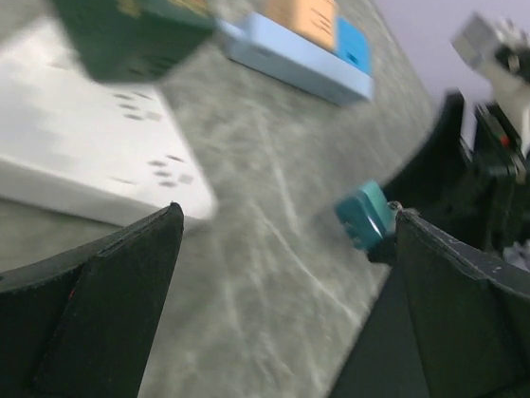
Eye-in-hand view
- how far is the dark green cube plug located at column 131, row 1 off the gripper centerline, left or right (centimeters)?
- 7.1 centimeters left.
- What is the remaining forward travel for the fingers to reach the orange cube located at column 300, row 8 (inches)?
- 9.8 inches.
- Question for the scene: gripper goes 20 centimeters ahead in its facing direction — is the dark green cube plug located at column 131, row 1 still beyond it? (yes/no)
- No.
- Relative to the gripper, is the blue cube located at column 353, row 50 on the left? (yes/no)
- No.
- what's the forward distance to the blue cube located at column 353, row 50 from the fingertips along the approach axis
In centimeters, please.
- 28.6 centimeters.
